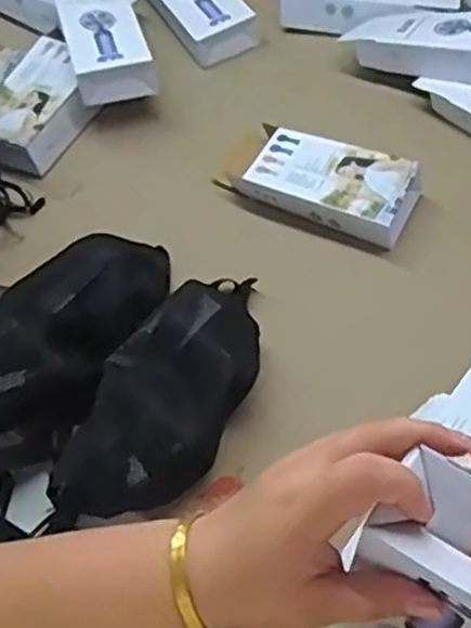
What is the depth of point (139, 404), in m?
0.726
